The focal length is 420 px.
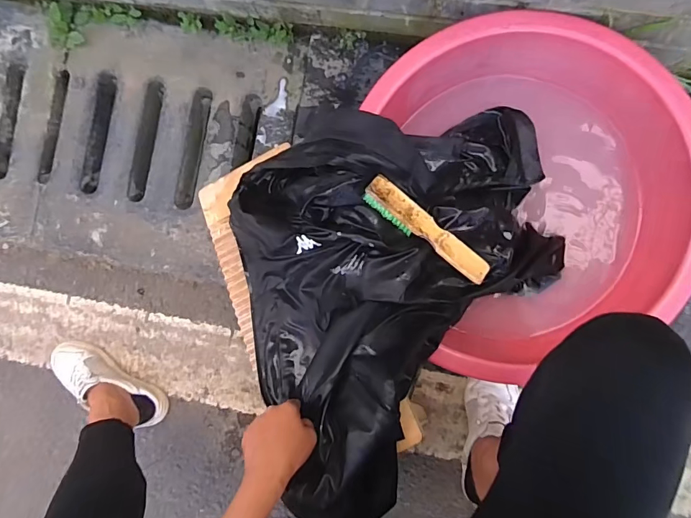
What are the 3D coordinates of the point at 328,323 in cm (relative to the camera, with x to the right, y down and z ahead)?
(-2.4, 9.6, 62.7)

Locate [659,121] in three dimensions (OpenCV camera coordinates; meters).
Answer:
(0.465, -0.203, 0.598)

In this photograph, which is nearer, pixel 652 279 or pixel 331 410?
pixel 331 410

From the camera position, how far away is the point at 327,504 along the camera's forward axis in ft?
1.658

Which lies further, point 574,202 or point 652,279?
point 574,202

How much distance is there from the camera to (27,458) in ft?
2.898

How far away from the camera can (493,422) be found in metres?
0.662

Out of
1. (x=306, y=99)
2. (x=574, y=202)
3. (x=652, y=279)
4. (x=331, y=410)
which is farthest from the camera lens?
(x=306, y=99)

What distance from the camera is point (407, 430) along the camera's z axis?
0.559m

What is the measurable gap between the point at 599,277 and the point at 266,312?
0.542 metres

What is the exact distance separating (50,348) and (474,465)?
2.667 ft

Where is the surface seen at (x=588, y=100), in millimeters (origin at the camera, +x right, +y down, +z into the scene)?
(397, -259, 666)

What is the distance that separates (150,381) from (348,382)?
0.465 m

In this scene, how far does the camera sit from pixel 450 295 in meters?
0.594

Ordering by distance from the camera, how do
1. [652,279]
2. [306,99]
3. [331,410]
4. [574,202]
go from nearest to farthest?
[331,410] < [652,279] < [574,202] < [306,99]

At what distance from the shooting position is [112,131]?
859 mm

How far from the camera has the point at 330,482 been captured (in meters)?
0.508

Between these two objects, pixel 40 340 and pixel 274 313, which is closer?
pixel 274 313

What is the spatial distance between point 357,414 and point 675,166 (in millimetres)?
579

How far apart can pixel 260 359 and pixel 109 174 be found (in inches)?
20.24

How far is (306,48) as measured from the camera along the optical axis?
809 millimetres

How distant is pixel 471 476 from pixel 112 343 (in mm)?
694

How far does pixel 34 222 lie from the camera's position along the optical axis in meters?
0.880
